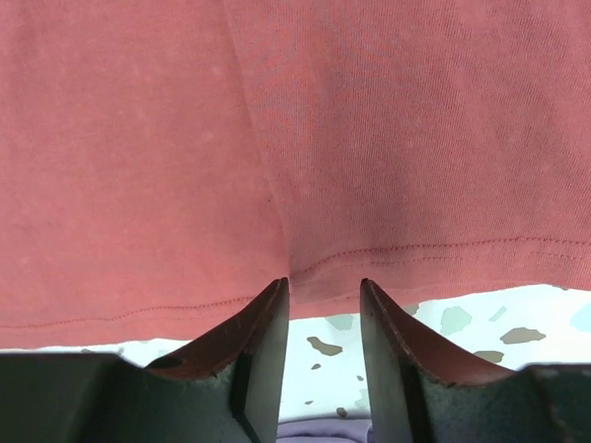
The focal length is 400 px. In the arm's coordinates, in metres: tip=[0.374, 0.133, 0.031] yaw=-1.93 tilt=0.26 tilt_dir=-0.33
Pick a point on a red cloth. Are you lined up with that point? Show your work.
Red cloth: at (211, 143)
Where the gripper would land: (323, 263)
Offset right in the picture ≈ -0.039 m
Offset up in the picture ≈ 0.047 m
Picture right, in the arm's axes = (cos(yaw), sin(yaw)) = (cos(-1.93), sin(-1.93)) = (-0.352, -0.936)
Picture up, in the arm's axes = (-sin(yaw), cos(yaw)) = (0.936, -0.352)
Move = offset right · picture right + offset up · picture up = -0.039 · (-0.352, -0.936) + 0.047 · (0.936, -0.352) = (0.058, 0.020) m
New position = tip + move = (0.374, 0.133) + (0.058, 0.020) = (0.432, 0.153) m
Length of the move = √(0.058² + 0.020²) = 0.061 m
Lined up (within 0.02 m)? 0.061 ≥ 0.02, so no
